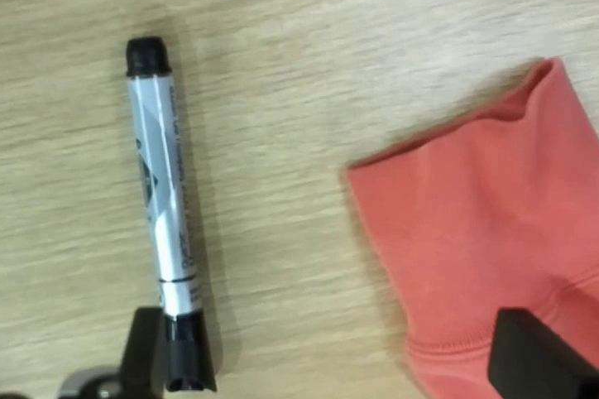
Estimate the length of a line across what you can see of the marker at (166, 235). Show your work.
True size ≈ 13.1 cm
Endpoints: (139, 38), (188, 389)
Size in the image = √((188 − 139)² + (389 − 38)²) = 354 px
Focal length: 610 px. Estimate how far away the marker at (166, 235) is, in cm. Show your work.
Distance from the camera = focal length × true size ÷ size in the image = 610 × 13.1 ÷ 354 = 22.6 cm
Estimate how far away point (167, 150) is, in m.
0.211
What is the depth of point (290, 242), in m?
0.239
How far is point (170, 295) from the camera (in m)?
0.227
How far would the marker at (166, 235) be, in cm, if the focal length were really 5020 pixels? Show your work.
Distance from the camera = focal length × true size ÷ size in the image = 5020 × 13.1 ÷ 354 = 185.8 cm
